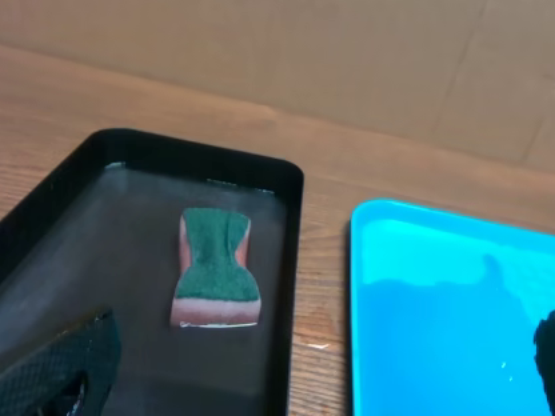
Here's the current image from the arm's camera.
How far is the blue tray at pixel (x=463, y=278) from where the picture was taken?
Looks like 15.2 in.
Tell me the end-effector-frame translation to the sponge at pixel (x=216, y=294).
The hand-frame displacement from the fingertips to the sponge at pixel (x=216, y=294) is 2.8 in to the left, 4.5 in down and 5.5 in forward.
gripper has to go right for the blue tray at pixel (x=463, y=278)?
yes
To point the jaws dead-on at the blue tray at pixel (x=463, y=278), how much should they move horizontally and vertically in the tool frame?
It's 4.7 in to the right and 7.0 in down in the gripper's frame.
